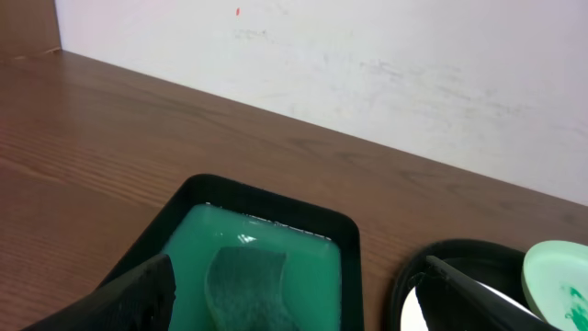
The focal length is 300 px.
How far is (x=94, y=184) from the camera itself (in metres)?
0.327

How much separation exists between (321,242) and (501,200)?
1.367ft

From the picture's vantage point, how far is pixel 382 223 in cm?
40.1

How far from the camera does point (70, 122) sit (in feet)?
1.341

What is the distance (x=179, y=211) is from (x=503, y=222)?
0.498 meters

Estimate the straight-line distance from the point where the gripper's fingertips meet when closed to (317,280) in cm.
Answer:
21.2

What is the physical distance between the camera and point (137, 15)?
53.5cm

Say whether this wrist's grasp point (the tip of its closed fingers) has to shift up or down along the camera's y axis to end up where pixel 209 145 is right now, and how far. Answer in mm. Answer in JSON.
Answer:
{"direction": "up", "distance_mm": 65}

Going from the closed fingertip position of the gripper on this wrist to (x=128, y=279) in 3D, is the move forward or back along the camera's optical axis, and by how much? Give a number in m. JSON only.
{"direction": "back", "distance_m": 0.022}

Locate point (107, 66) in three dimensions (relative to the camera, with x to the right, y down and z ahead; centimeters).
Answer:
(-37.9, -20.0, 59.4)

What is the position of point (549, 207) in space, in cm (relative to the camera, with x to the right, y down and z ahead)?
(50.2, 8.1, 58.4)

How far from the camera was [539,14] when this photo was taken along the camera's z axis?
0.464 metres

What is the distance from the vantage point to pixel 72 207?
0.968ft

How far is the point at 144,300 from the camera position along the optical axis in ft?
0.256

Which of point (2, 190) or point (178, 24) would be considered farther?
point (178, 24)

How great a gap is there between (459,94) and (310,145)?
0.288 meters

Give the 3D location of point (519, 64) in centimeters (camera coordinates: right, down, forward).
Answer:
(38.1, -17.3, 50.4)

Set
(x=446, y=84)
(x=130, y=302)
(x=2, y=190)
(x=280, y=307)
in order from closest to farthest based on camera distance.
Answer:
(x=130, y=302), (x=280, y=307), (x=2, y=190), (x=446, y=84)

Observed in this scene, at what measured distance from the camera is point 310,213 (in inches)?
12.93

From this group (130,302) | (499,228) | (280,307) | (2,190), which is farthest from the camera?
(499,228)

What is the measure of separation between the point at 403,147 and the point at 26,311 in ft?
1.942

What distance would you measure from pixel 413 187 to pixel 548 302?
0.749 feet

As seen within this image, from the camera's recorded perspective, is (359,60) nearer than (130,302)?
No

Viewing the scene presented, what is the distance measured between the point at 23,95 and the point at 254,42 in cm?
36.1

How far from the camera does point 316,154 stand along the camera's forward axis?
0.511 m

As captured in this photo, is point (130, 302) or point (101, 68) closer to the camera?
point (130, 302)

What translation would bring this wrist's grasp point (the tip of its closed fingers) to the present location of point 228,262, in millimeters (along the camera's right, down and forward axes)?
(-57, 49, 160)
